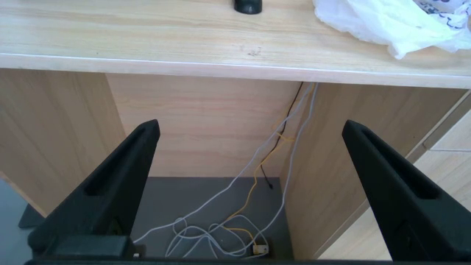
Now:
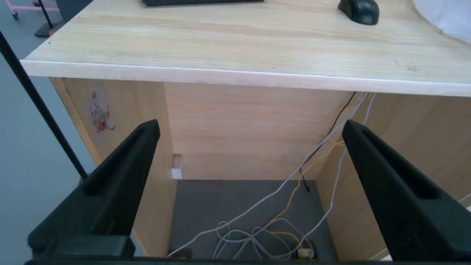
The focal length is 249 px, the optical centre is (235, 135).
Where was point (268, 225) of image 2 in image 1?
[225, 222]
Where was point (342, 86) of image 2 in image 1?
[134, 66]
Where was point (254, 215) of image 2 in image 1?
[212, 211]
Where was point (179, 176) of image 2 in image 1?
hidden
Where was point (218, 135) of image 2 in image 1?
[172, 131]
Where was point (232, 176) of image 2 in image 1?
[194, 173]
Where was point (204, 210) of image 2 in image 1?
[162, 207]
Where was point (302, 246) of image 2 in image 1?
[256, 242]
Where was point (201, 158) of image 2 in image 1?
[159, 155]
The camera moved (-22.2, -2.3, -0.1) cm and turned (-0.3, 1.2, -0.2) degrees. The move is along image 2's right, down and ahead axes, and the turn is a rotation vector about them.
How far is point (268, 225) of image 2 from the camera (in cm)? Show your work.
Same point in image 1: (225, 222)
Lens distortion: small
Corrected for the turn = (225, 222) rotated by (0.3, -1.2, 0.2) degrees = (219, 221)
Parallax in x = 219 - 268 = -49 px
Pixels from centre = 219 - 235 = -16 px
Depth = (focal length * move right - pixels from centre * move ahead) / parallax = (249 * (-22.2) - (-16) * (-0.1)) / (-49) = (-5527.8 - 1.6) / (-49) = -5529.4 / (-49) = 112.8 cm
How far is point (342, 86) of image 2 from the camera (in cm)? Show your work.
Same point in image 1: (134, 66)
Lens distortion: small
Corrected for the turn = (134, 66) rotated by (0.3, -1.2, 0.2) degrees = (128, 64)
Parallax in x = 128 - 342 = -214 px
Pixels from centre = 128 - 235 = -107 px
Depth = (focal length * move right - pixels from centre * move ahead) / parallax = (249 * (-22.2) - (-107) * (-0.1)) / (-214) = (-5527.8 - 10.7) / (-214) = -5538.5 / (-214) = 25.9 cm
